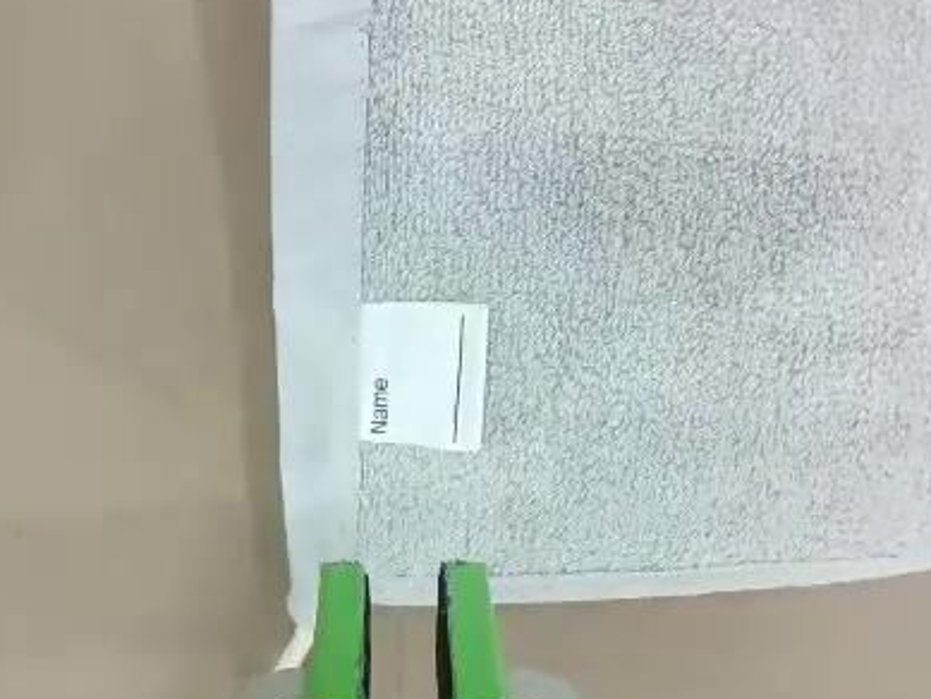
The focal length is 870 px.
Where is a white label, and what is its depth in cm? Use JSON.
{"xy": [422, 348], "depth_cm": 17.8}
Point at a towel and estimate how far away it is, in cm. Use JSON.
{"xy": [750, 104], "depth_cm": 15.8}
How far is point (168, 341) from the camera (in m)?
0.177
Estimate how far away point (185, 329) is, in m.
0.176
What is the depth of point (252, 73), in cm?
15.6
